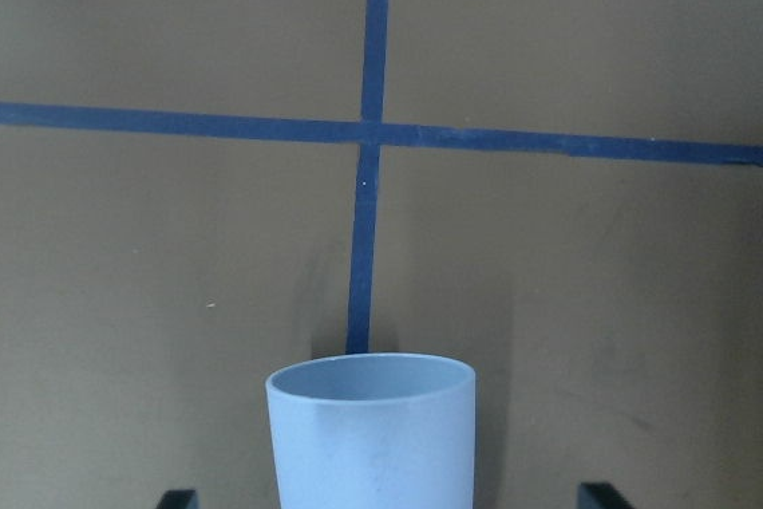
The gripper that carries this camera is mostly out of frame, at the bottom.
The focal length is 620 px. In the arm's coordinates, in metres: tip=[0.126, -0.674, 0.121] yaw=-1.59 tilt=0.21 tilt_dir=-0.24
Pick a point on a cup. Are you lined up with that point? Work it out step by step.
Cup: at (374, 476)
Going straight down, the gripper lands at: (369, 467)
Gap right in the image ≈ 0.001 m
Gap up in the image ≈ -0.003 m
Image right, in the arm's axes = (cos(yaw), sin(yaw)) = (cos(-1.59), sin(-1.59)) = (-0.019, -1.000)
Image up, in the arm's axes = (-sin(yaw), cos(yaw)) = (1.000, -0.019)
Move = gap right · image right + gap up · image up = 0.001 · (-0.019, -1.000) + (-0.003) · (1.000, -0.019) = (-0.003, -0.001) m
Goal = tip + move = (0.126, -0.674) + (-0.003, -0.001) = (0.123, -0.675) m
Distance to move = √((-0.003)² + (-0.001)²) = 0.003 m
Lined up (within 0.02 m)? 0.003 < 0.02, so yes
